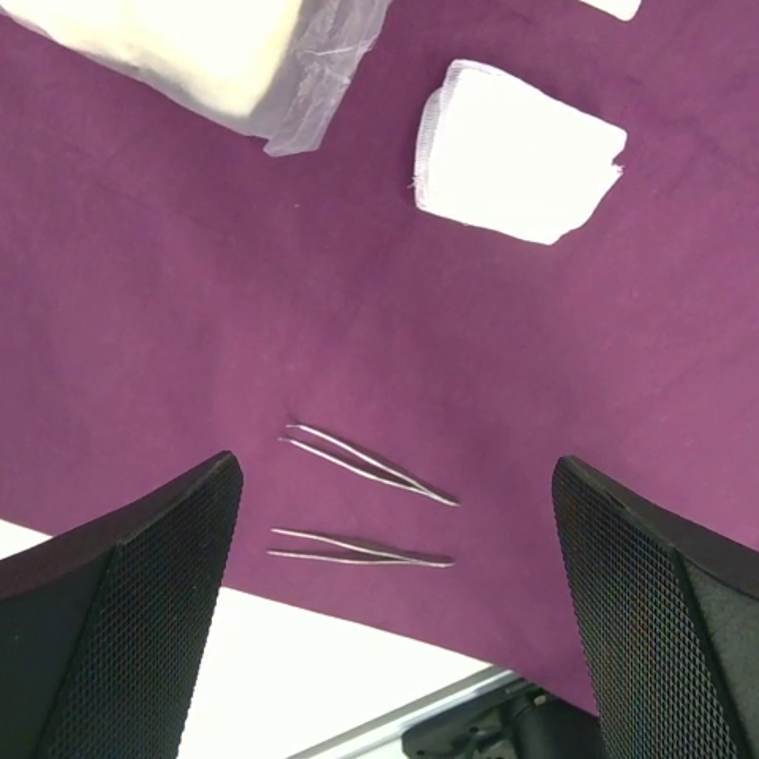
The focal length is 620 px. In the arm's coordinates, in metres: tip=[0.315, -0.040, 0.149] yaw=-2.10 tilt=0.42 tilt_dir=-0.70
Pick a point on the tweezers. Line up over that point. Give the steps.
Tweezers: at (386, 475)
Where the gripper would land: (373, 298)
Error right in the picture ≈ 0.005 m
Error up in the picture ≈ -0.094 m
Picture right, in the arm's axes = (cos(yaw), sin(yaw)) = (cos(-2.10), sin(-2.10)) = (-0.505, -0.863)
Picture up, in the arm's axes = (-sin(yaw), cos(yaw)) = (0.863, -0.505)
Move = error right · picture right + error up · picture up = 0.005 · (-0.505, -0.863) + (-0.094) · (0.863, -0.505) = (-0.084, 0.043) m
Target = tip + move = (0.315, -0.040) + (-0.084, 0.043) = (0.231, 0.003) m
Distance to move = √((-0.084)² + 0.043²) = 0.094 m
Lined up already (within 0.02 m)? 0.094 ≥ 0.02, so no
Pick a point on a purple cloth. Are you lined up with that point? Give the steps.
Purple cloth: at (124, 293)
Where the gripper would land: (373, 298)
Error right in the picture ≈ -0.105 m
Error up in the picture ≈ 0.006 m
Picture right, in the arm's axes = (cos(yaw), sin(yaw)) = (cos(-2.10), sin(-2.10)) = (-0.505, -0.863)
Picture up, in the arm's axes = (-sin(yaw), cos(yaw)) = (0.863, -0.505)
Move = error right · picture right + error up · picture up = -0.105 · (-0.505, -0.863) + 0.006 · (0.863, -0.505) = (0.058, 0.088) m
Target = tip + move = (0.315, -0.040) + (0.058, 0.088) = (0.373, 0.048) m
Distance to move = √(0.058² + 0.088²) = 0.105 m
Lined up (within 0.02 m)? 0.105 ≥ 0.02, so no
